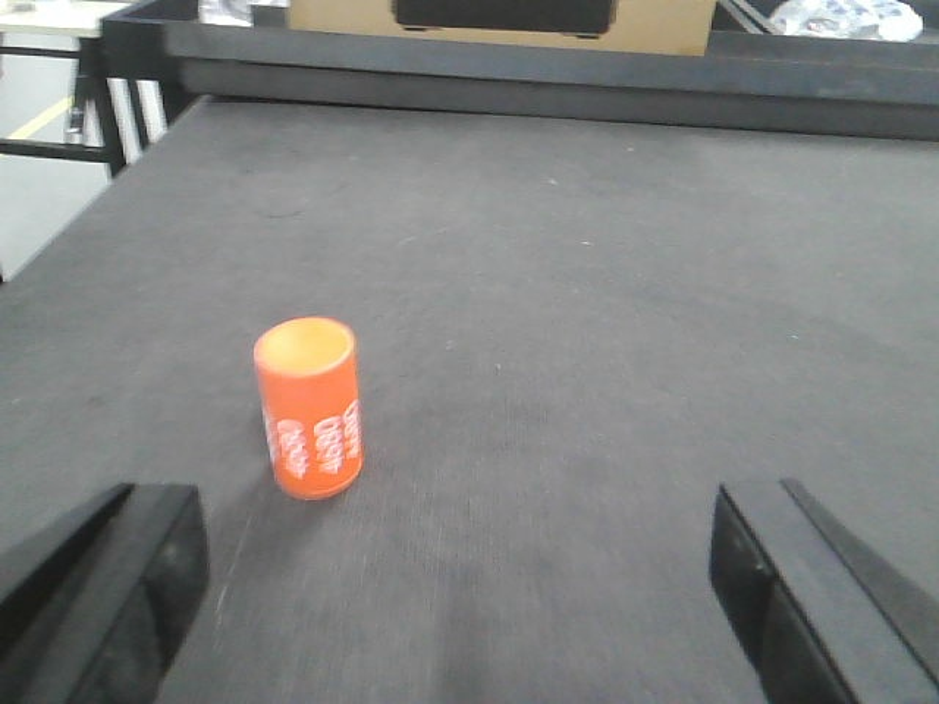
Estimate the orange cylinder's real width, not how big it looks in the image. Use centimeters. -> 4.3 cm wide.
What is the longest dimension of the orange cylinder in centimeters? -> 8.9 cm.
